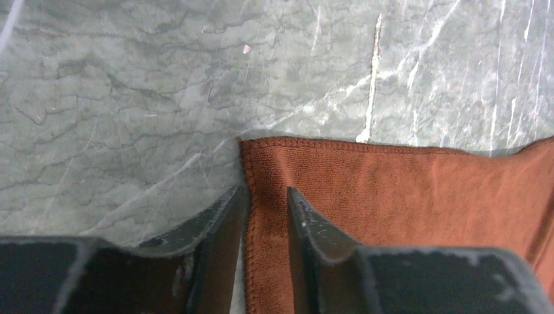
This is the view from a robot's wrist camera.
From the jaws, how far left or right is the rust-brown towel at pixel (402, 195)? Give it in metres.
right by 0.110 m
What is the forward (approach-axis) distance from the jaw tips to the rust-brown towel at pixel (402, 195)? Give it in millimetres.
around 43 mm
